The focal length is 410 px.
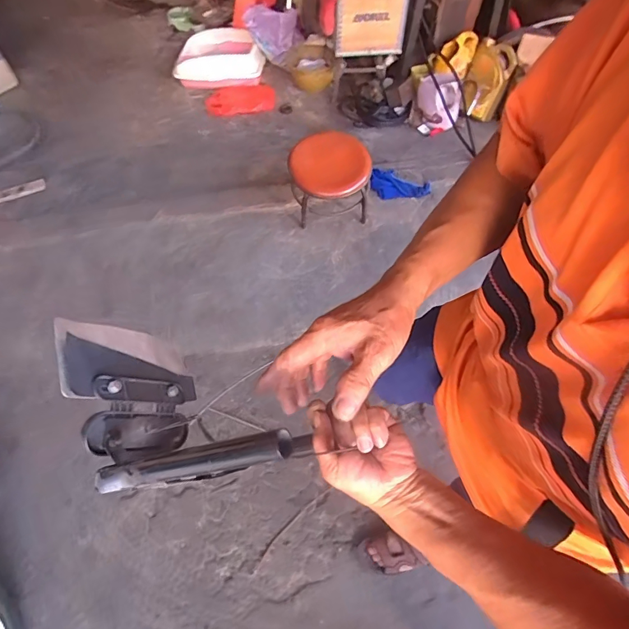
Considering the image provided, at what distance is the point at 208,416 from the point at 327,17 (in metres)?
1.586

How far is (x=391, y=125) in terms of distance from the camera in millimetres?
1861

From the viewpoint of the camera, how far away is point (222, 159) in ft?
5.602

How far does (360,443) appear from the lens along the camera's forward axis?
0.387 m

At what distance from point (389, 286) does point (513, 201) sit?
0.474 feet

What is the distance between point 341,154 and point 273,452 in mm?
1241

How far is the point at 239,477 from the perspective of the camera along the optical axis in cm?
121.5

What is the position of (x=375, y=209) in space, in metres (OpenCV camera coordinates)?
(0.234, -0.401, 1.560)

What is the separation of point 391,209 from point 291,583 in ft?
4.154

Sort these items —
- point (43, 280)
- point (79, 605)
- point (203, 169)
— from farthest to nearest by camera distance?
point (203, 169) → point (43, 280) → point (79, 605)

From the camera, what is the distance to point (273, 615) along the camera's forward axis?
103.7cm

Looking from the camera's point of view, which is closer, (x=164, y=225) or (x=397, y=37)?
(x=164, y=225)

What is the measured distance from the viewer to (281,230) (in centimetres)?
154.0

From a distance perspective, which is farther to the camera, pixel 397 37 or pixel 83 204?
pixel 397 37

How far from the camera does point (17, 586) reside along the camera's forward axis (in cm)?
107.5

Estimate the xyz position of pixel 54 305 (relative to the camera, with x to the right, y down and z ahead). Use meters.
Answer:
(-0.918, -0.031, 1.441)

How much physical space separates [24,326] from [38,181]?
2.069ft

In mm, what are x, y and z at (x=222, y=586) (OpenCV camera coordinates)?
(-243, 717, 1078)

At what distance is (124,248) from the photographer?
4.910 ft

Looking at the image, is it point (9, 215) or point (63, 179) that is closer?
point (9, 215)

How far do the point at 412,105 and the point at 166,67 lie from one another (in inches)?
53.96

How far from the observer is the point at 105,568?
1107mm

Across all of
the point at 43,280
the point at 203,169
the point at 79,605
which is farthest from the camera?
the point at 203,169
